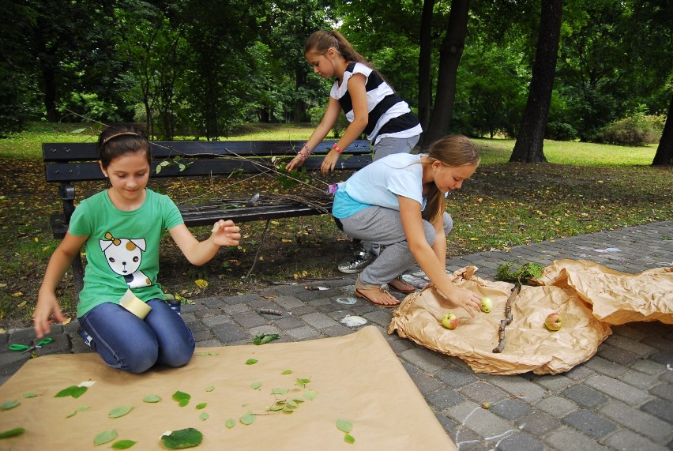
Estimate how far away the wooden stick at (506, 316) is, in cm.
275.4
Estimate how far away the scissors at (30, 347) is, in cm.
260.0
